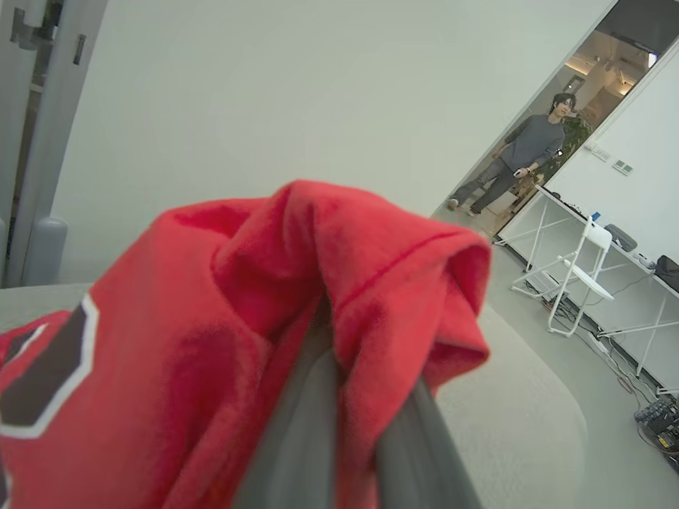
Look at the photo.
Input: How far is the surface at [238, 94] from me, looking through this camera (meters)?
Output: 0.511m
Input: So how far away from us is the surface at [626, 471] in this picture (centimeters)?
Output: 159.1cm
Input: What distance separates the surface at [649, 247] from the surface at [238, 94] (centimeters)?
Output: 359.1cm
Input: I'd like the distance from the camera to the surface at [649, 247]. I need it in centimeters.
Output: 281.5cm
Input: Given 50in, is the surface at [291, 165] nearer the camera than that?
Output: yes
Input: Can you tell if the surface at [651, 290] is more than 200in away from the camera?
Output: no
